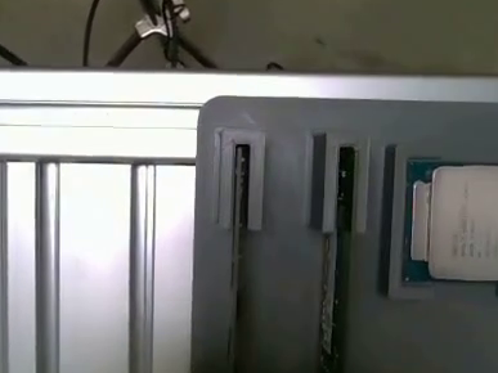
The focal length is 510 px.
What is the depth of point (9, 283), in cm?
21.1
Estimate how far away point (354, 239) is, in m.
0.197
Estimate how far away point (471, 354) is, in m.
0.199
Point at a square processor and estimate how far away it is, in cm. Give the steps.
Pixel: (476, 218)
Endpoints: (477, 281), (481, 165)
Size in pixels = √((481 − 477)² + (281 − 165)²) = 116 px
Physical size ≈ 4.2 cm
Distance = focal length × physical size / size in pixels = 510 × 4.2 / 116 = 18.5 cm
